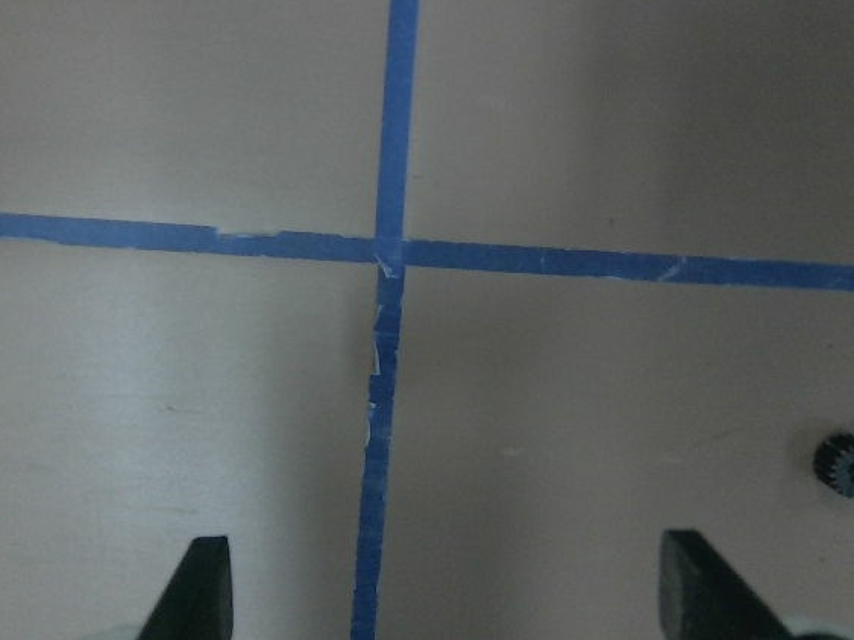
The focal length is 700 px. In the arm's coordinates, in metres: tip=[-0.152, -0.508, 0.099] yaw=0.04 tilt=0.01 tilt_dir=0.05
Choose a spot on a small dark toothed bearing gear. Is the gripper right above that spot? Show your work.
Small dark toothed bearing gear: at (842, 452)
Going straight down, the gripper lands at: (417, 416)
Error right in the image ≈ 0.159 m
Error up in the image ≈ -0.016 m
Image right, in the arm's axes = (cos(yaw), sin(yaw)) = (cos(0.04), sin(0.04)) = (0.999, 0.040)
Image up, in the arm's axes = (-sin(yaw), cos(yaw)) = (-0.040, 0.999)
Move = error right * image right + error up * image up = 0.159 * (0.999, 0.040) + (-0.016) * (-0.040, 0.999) = (0.159, -0.010) m
New position = tip + move = (-0.152, -0.508) + (0.159, -0.010) = (0.007, -0.518) m
Distance to move = sqrt(0.159^2 + (-0.010)^2) = 0.159 m
Lined up (within 0.02 m)? 0.159 >= 0.02, so no
